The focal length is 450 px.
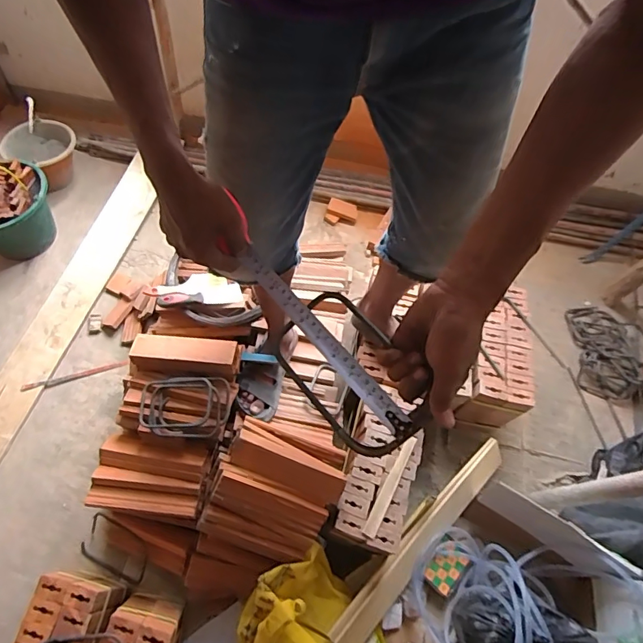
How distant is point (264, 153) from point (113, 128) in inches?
54.67

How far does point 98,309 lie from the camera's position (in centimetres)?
135.4

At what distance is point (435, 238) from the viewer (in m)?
0.702

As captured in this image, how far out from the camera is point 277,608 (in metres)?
0.875

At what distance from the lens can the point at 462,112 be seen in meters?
0.557

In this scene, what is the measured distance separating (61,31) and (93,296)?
1.093 m

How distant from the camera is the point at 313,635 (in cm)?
97.6

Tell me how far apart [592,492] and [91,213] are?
1.634m

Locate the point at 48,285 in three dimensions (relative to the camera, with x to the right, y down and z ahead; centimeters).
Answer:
(-92.3, -12.2, 138.5)

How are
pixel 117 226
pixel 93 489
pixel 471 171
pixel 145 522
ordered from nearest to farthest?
pixel 471 171 < pixel 93 489 < pixel 145 522 < pixel 117 226

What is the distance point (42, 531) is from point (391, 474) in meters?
0.865

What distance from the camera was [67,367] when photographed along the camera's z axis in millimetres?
1273

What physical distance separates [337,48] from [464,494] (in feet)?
3.456

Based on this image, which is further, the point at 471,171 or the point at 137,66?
the point at 471,171

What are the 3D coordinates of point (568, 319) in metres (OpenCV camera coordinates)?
(0.754, -0.015, 1.569)

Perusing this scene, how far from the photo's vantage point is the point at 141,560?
1064 millimetres

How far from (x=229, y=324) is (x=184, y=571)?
561 mm

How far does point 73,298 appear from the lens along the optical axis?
1344 mm

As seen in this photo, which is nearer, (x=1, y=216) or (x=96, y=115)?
(x=1, y=216)

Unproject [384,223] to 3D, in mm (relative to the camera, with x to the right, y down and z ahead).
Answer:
(209, -360, 1665)

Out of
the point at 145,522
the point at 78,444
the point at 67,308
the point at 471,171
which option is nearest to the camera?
the point at 471,171

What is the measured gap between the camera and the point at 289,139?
1.900 ft

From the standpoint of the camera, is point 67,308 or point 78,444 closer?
point 78,444
